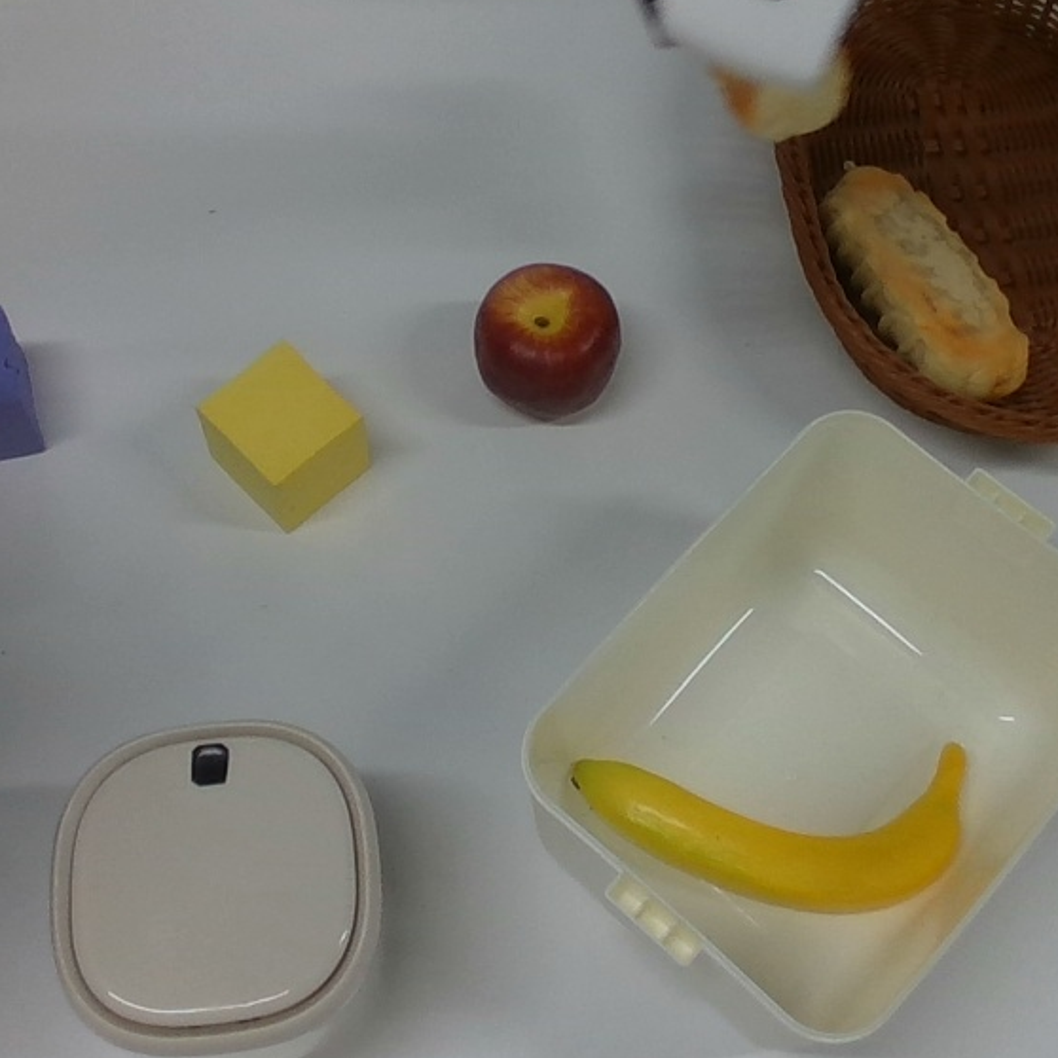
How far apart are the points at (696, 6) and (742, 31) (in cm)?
1.9
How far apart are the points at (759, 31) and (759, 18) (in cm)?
0.5
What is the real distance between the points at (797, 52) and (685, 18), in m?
0.042
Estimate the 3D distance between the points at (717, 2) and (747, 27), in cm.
1.4
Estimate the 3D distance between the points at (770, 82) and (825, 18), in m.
0.030
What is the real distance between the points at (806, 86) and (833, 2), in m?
0.030
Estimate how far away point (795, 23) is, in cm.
60.7
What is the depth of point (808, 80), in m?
0.613
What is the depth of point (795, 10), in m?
0.606
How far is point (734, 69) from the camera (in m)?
0.620
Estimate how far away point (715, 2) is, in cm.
60.9
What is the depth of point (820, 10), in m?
0.605
